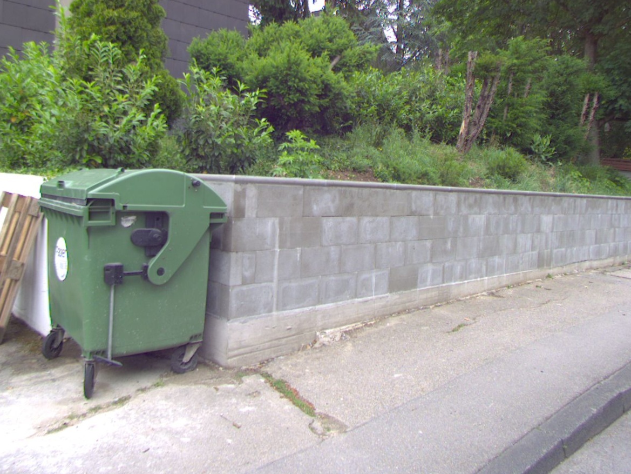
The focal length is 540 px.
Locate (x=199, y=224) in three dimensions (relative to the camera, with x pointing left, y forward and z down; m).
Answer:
(0.81, 3.67, -0.08)

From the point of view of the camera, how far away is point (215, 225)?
3.89 meters

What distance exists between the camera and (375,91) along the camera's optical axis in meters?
11.2

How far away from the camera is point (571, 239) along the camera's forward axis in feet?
28.5

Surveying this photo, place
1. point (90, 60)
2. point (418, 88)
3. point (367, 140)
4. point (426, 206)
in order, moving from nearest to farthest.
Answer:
point (90, 60) → point (426, 206) → point (367, 140) → point (418, 88)

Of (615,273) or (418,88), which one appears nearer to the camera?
(615,273)

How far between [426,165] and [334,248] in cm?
446

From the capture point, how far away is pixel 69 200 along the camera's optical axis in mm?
3470

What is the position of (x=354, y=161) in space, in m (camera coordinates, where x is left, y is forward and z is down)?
(-0.57, 7.86, -1.07)

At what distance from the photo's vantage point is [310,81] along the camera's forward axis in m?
6.78

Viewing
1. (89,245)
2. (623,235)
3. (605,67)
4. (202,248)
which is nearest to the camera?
(89,245)

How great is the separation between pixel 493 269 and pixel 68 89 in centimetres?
530

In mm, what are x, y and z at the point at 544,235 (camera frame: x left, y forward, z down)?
(-3259, 7968, -33)

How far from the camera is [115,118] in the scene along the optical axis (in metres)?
4.69

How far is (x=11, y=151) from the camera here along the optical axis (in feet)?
22.6

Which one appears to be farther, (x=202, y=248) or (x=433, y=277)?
(x=433, y=277)

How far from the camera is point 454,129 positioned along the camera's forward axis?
1248 cm

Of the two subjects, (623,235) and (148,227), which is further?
(623,235)

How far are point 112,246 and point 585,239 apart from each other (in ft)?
26.3

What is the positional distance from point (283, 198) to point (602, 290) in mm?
5071

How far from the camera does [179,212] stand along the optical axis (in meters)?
3.55

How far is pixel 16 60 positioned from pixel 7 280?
4184 mm

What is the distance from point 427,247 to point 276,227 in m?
2.16
